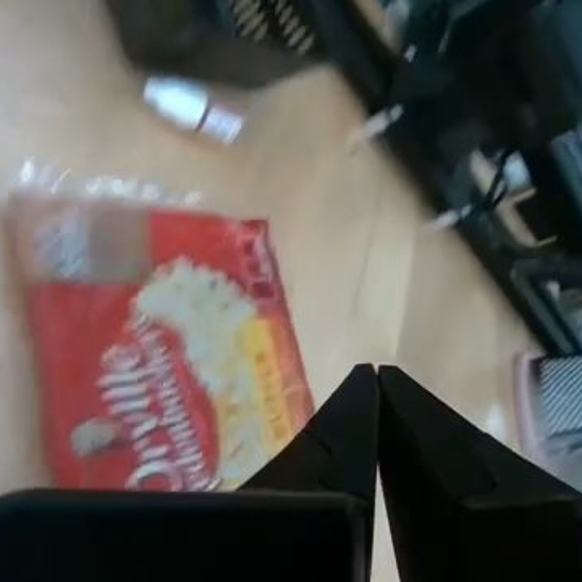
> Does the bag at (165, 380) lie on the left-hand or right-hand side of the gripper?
left
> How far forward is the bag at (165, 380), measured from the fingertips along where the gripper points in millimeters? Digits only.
75
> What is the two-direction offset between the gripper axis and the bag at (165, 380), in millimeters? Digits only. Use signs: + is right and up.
-69, -41
